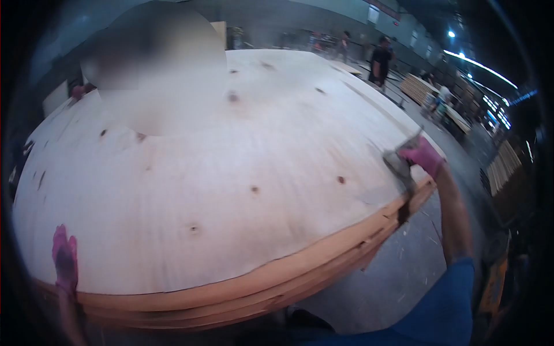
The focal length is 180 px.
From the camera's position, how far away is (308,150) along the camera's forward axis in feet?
1.332

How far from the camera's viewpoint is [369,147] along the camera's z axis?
45.4 centimetres

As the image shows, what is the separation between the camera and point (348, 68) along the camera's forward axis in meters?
7.312

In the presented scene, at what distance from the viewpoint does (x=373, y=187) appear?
14.10 inches

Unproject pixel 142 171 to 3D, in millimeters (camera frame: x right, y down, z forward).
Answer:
(-302, 8, 309)

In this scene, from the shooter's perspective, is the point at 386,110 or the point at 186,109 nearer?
the point at 186,109

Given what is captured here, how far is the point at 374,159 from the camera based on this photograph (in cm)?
42.2

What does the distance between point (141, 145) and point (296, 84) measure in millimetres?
604

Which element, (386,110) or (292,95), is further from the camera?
(386,110)

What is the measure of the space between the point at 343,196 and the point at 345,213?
0.041m

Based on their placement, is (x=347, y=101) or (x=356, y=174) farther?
(x=347, y=101)

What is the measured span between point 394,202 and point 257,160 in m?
0.323

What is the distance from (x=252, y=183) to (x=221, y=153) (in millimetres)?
101

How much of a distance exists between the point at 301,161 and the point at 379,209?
7.85 inches

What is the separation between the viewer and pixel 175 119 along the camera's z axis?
0.433 m

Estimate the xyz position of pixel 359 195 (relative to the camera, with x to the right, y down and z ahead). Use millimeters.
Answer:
(170, 58, 337)

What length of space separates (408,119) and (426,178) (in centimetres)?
46.6

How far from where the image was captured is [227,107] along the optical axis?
0.495 meters

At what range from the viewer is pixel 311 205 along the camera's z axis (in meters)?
0.311

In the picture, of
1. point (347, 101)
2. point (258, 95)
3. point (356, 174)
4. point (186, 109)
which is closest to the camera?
point (356, 174)

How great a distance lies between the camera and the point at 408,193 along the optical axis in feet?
1.196

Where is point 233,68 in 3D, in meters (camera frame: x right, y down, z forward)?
(-0.215, -0.479, 0.736)

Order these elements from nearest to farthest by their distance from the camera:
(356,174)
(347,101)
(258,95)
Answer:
(356,174)
(258,95)
(347,101)
